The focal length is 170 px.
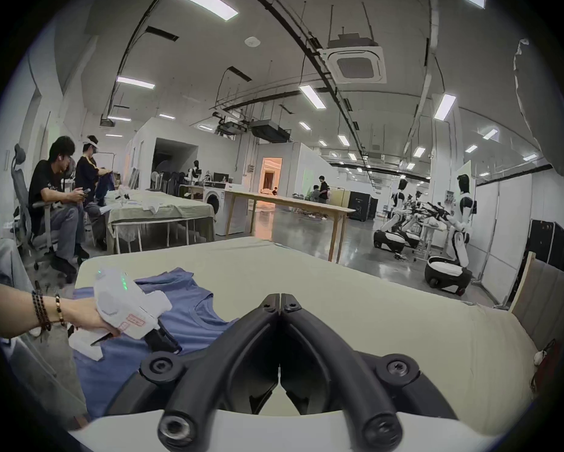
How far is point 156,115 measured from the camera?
5067 millimetres

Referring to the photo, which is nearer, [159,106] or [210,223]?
[210,223]

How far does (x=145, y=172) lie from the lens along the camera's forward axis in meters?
4.858

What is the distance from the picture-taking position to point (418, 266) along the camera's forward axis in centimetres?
234.8

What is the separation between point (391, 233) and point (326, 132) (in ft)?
22.183

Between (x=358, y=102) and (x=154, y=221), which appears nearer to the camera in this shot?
(x=154, y=221)

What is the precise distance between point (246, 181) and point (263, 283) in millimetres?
7780

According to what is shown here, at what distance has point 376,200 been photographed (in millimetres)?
7520

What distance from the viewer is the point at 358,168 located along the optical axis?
297.90 inches

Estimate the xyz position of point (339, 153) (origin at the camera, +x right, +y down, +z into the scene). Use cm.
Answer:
(297.2, -371.4, 809.0)

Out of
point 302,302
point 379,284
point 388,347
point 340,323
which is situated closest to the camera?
point 388,347

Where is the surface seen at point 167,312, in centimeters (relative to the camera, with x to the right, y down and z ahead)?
(-31.7, 24.0, 37.0)

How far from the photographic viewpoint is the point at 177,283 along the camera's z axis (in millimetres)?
497

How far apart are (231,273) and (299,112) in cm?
882.6

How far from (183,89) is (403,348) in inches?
350.45

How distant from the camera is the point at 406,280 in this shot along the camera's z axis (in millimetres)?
1842

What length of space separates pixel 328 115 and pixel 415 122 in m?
3.877

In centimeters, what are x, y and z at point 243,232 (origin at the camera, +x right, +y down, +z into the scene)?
(-70.1, 12.3, 309.8)

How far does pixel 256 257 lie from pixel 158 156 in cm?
800.5

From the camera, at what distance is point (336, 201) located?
760.2 centimetres

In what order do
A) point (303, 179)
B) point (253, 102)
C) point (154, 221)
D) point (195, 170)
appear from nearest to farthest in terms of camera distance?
point (154, 221)
point (253, 102)
point (195, 170)
point (303, 179)

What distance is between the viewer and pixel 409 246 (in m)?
3.673
